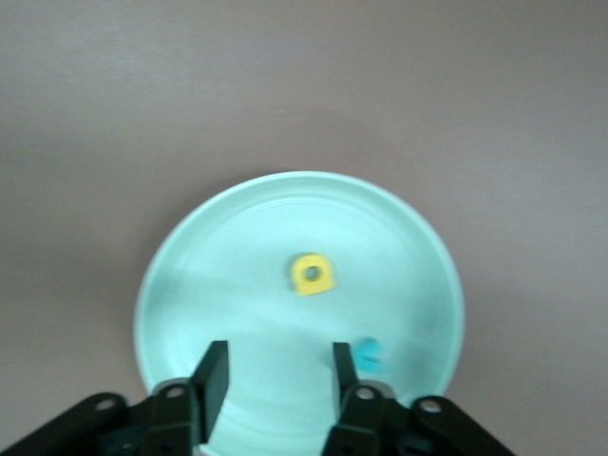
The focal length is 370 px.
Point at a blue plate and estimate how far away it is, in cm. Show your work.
Location: (216, 284)
Edges: (145, 385), (439, 239)
Size in the image = √((439 − 145)² + (385 − 239)²) = 328 px
True size ≈ 19.8 cm
Distance = focal length × true size ÷ size in the image = 370 × 19.8 ÷ 328 = 22.3 cm
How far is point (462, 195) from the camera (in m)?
0.246
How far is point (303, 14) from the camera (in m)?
0.220
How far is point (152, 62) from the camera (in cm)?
21.8
